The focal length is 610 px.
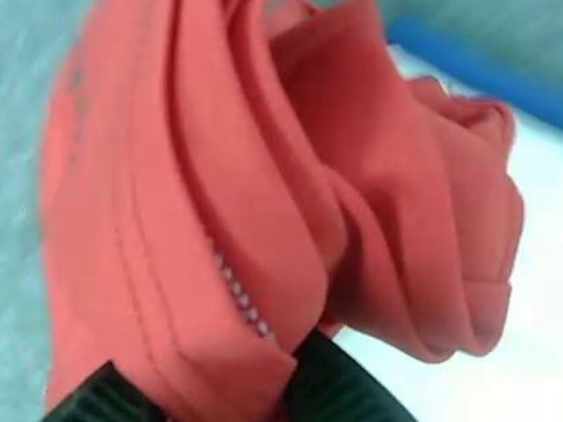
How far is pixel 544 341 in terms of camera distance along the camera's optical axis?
23.2 centimetres

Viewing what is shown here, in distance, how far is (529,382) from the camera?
23.3 cm

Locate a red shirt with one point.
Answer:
(236, 200)

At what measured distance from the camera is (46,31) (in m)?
0.246

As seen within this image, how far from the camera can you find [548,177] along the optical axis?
0.225 m

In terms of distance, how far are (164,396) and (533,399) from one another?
0.586 feet

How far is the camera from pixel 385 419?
96mm

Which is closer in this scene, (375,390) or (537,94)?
(375,390)

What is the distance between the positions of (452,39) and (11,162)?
18.0 cm

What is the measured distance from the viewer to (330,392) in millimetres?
105

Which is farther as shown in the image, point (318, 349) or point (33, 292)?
point (33, 292)

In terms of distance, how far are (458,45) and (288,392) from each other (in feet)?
0.553

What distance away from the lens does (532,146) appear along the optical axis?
226 mm

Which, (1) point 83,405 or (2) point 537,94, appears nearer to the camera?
(1) point 83,405

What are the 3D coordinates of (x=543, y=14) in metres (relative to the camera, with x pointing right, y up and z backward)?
(0.095, 0.071, -0.230)

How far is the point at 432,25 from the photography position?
0.768ft

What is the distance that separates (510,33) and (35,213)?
197 mm

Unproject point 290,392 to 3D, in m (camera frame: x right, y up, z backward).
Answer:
(0.002, -0.033, -0.109)
